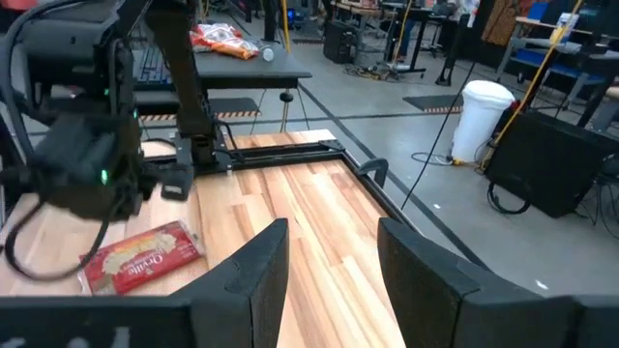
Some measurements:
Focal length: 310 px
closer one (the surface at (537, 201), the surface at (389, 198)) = surface at (389, 198)
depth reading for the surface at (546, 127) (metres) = 2.008
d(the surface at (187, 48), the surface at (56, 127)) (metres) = 0.307
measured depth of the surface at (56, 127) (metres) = 0.274
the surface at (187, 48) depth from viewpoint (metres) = 0.527
